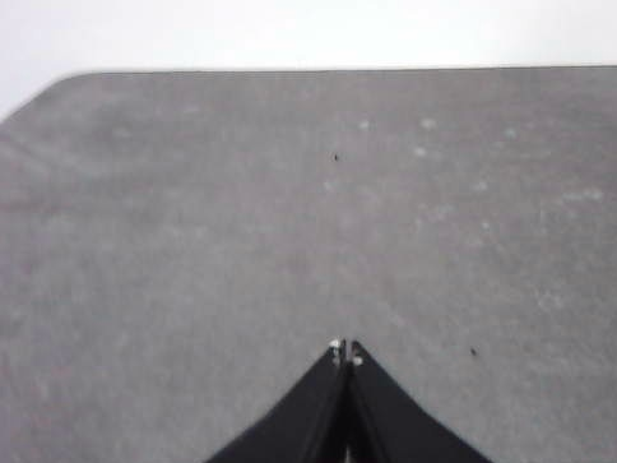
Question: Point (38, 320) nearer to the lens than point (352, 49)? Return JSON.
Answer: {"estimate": true}

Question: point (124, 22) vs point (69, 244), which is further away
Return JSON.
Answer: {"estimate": "point (124, 22)"}

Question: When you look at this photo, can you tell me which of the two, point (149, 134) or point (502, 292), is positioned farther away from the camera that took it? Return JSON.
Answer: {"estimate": "point (149, 134)"}

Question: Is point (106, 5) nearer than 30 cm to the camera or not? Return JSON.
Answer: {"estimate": false}

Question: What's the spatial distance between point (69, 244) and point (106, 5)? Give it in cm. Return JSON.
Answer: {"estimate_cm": 42.7}

